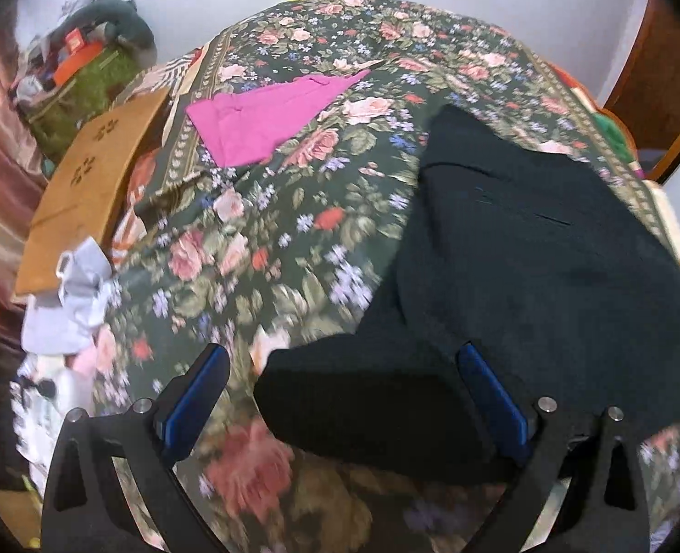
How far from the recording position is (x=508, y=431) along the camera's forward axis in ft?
0.21

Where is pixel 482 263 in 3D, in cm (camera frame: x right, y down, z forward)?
(8.0, -0.7, 14.5)

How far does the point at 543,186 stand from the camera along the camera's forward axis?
178 mm

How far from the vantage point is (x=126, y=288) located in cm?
23.0

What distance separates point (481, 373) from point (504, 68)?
0.57 m

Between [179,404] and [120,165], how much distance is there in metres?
0.52

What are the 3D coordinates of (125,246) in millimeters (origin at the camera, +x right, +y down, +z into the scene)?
(-341, -44, 352)

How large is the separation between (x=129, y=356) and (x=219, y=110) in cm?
34.8

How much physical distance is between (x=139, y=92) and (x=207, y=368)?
88.4 cm

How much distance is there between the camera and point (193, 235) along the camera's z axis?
0.26 metres

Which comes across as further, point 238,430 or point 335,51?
point 335,51

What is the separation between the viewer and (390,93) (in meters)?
0.27

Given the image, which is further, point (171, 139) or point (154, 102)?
point (154, 102)

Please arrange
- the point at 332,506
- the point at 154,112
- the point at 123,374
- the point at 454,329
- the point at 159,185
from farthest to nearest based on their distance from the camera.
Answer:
the point at 154,112 > the point at 159,185 > the point at 123,374 > the point at 454,329 > the point at 332,506

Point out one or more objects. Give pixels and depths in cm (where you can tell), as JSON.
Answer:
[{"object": "pink garment", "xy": [270, 113], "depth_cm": 34.7}, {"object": "wooden board", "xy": [95, 187]}]

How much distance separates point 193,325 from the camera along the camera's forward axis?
225 mm

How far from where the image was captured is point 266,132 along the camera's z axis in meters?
0.33

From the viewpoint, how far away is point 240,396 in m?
0.15
